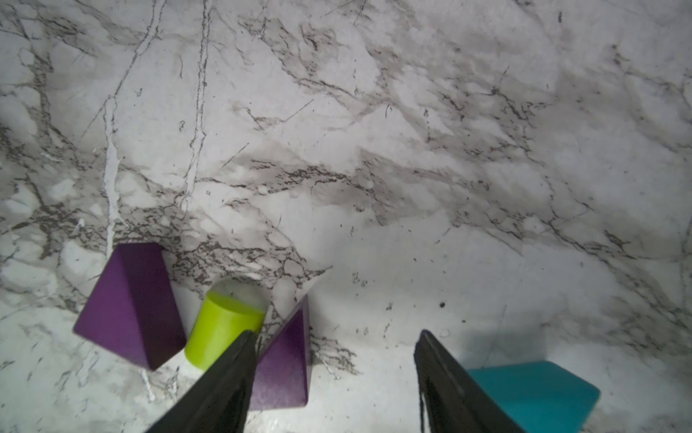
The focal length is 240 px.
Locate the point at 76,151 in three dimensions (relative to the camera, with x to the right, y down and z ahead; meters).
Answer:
(-0.160, -0.034, 0.147)

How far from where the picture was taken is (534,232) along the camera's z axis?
0.15 metres

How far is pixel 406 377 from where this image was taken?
0.14m

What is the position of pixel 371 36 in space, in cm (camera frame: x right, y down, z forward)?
(2.1, -11.0, 16.3)

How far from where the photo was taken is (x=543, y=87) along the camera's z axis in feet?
0.54

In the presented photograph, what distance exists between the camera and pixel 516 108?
0.16 metres

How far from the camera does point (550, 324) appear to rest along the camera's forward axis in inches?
5.75

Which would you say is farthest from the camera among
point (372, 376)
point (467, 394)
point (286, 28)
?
point (286, 28)

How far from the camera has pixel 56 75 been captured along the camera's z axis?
0.15m

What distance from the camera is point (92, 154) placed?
0.484 feet

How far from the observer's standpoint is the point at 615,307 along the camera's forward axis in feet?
0.49

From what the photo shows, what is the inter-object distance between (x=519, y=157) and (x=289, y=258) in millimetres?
159

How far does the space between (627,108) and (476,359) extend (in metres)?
0.19

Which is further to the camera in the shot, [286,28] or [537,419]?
[286,28]

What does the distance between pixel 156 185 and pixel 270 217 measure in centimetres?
7.2

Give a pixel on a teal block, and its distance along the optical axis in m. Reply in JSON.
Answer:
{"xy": [532, 394], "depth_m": 0.120}

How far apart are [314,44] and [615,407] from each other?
276 millimetres

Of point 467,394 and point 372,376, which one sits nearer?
point 467,394
